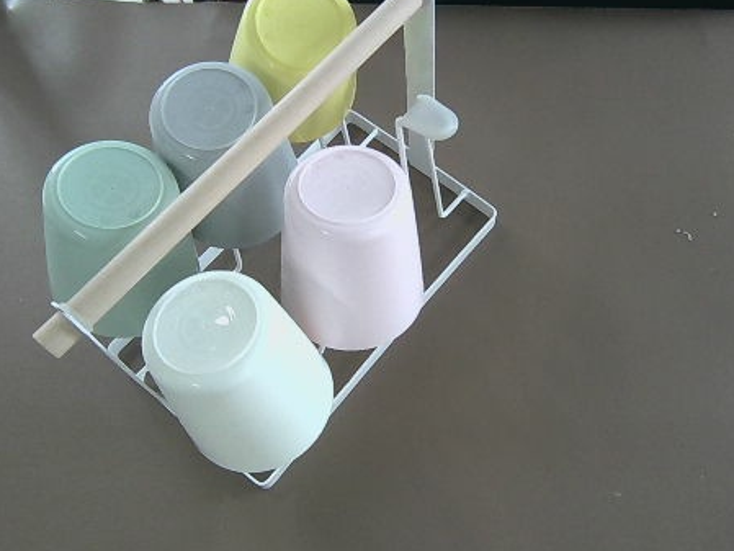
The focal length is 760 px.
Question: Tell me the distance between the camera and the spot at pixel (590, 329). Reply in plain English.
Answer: Roughly 0.473 metres from the viewpoint.

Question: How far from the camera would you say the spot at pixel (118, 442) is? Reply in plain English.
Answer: The depth is 0.462 metres.

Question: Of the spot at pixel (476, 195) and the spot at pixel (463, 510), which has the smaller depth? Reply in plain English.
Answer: The spot at pixel (463, 510) is in front.

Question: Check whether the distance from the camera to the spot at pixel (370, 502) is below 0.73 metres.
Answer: Yes.

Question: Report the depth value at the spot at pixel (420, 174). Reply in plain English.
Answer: That's 0.525 metres.

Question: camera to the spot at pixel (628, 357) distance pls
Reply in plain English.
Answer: The depth is 0.465 metres.

